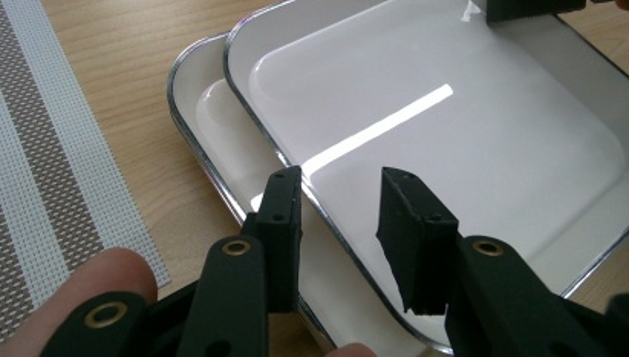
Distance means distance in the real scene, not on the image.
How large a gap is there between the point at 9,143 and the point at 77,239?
0.047 m

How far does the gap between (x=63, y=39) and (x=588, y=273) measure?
255 millimetres

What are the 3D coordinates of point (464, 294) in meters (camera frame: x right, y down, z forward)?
(0.031, 0.024, 0.068)

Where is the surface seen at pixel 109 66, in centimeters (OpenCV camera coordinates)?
(-9.2, -5.0, 14.6)

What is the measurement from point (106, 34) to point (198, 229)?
10.7cm

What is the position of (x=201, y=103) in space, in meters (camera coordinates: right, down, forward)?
(-0.047, -0.031, 0.138)

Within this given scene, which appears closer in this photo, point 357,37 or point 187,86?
point 187,86

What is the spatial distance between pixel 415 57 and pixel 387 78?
24 mm

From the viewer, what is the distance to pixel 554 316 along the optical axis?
0.052 m

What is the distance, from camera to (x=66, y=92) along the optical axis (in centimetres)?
13.5

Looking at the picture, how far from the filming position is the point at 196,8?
175mm

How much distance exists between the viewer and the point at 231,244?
70 mm

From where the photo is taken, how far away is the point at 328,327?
0.346ft

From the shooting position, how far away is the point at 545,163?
0.173 m

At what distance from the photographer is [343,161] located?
0.139m

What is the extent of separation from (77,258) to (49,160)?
40mm

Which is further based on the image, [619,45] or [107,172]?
[619,45]

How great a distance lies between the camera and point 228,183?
127mm

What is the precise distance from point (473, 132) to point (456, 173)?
3.1cm

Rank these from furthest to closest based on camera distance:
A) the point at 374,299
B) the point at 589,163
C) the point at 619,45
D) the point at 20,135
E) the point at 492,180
1. the point at 619,45
2. the point at 589,163
3. the point at 492,180
4. the point at 20,135
5. the point at 374,299

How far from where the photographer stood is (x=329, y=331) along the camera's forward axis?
10.3 centimetres

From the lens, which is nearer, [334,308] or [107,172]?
[334,308]

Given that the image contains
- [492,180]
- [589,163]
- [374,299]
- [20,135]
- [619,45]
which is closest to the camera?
[374,299]
